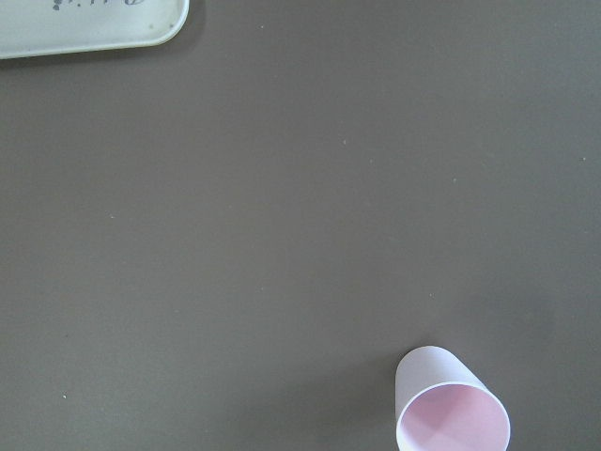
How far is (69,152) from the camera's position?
14.85 inches

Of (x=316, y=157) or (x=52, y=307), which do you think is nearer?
(x=316, y=157)

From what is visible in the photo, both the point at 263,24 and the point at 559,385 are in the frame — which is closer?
the point at 263,24

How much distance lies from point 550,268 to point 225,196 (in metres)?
0.279

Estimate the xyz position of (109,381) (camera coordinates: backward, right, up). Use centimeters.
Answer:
(-40.9, -18.0, -14.3)

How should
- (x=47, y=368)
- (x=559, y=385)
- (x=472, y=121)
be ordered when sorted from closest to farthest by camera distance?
(x=472, y=121), (x=559, y=385), (x=47, y=368)

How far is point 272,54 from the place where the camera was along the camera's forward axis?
1.155 ft

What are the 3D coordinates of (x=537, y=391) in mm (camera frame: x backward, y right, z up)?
(-381, 207, -143)

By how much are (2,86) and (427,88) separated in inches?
14.10

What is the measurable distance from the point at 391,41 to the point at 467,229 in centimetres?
16.4

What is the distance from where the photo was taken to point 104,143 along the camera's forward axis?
0.374 metres

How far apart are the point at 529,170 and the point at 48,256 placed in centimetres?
42.0

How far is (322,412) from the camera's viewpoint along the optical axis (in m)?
0.398

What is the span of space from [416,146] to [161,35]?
22.4 cm

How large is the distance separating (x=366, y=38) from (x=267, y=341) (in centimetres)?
26.8

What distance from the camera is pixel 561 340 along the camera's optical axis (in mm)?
372

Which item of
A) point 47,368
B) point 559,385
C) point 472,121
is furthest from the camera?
point 47,368

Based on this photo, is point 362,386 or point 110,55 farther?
point 362,386

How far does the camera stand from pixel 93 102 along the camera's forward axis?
369mm

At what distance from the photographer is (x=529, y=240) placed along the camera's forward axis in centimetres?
36.1

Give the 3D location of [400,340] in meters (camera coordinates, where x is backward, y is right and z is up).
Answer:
(-0.382, 0.087, -0.098)

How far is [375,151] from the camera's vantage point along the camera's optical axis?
35.8 centimetres

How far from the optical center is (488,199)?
358 mm
